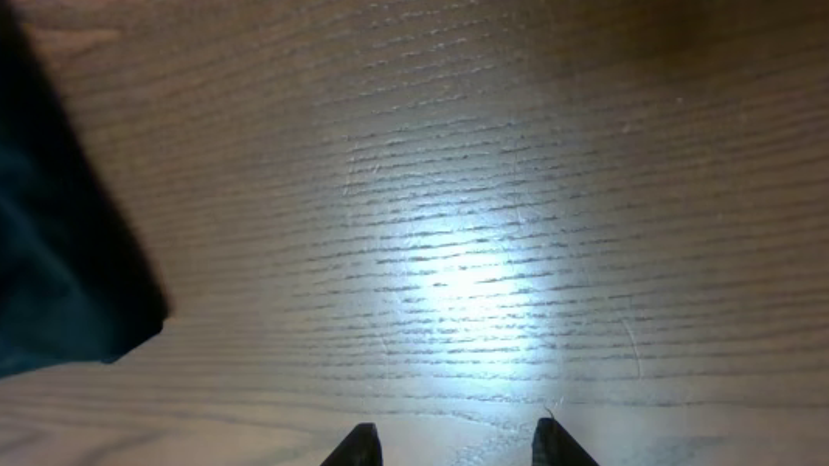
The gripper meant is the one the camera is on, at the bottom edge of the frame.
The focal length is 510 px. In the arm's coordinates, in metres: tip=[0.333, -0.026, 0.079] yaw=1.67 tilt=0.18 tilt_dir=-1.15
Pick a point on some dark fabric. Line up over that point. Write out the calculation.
Dark fabric: at (62, 302)
Where the gripper would land: (499, 254)
Gap right in the image ≈ -0.175 m
Gap up in the image ≈ -0.030 m
Image right, in the arm's axes = (cos(yaw), sin(yaw)) = (cos(1.67), sin(1.67)) = (-0.099, 0.995)
Image up, in the arm's axes = (-sin(yaw), cos(yaw)) = (-0.995, -0.099)
Move = gap right · image right + gap up · image up = -0.175 · (-0.099, 0.995) + (-0.030) · (-0.995, -0.099) = (0.047, -0.171) m
New position = tip + move = (0.333, -0.026) + (0.047, -0.171) = (0.380, -0.197) m
Length of the move = √(0.047² + (-0.171)²) = 0.177 m
Lined up before moving (within 0.02 m)? 0.177 ≥ 0.02, so no
